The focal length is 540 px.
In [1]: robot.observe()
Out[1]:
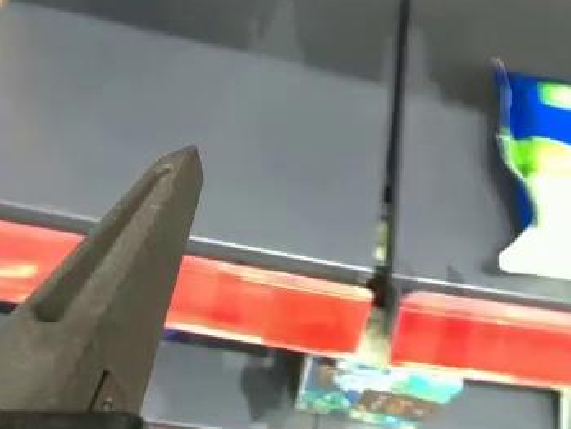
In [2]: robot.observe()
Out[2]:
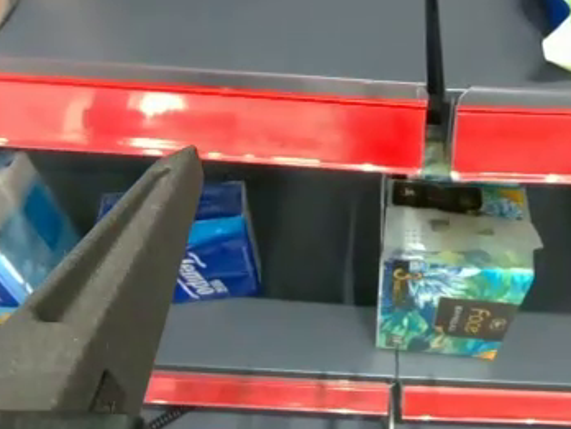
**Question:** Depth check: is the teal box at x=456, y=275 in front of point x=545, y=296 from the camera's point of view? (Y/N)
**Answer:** Y

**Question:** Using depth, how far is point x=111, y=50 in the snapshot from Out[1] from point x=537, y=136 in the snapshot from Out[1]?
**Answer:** about 9.5in

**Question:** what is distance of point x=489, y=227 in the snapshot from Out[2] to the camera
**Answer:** about 18.3in

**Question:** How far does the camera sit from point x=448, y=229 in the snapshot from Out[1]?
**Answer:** about 10.6in

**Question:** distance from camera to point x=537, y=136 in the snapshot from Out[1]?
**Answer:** about 10.3in

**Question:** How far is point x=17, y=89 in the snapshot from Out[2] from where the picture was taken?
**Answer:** about 11.9in

